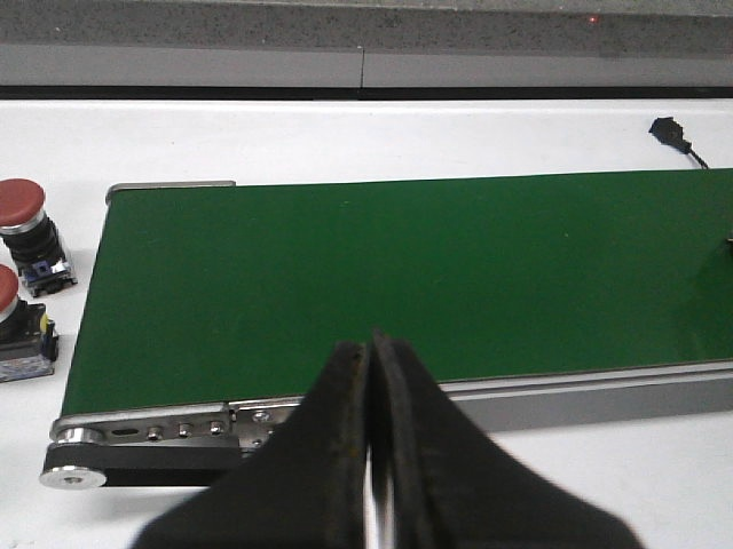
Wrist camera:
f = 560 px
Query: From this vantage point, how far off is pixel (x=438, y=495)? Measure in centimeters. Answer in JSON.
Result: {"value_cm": 6.2}
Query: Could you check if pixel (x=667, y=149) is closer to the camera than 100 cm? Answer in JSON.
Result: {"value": true}
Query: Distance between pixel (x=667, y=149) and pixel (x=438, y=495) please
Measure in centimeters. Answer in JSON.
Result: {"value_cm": 55.8}
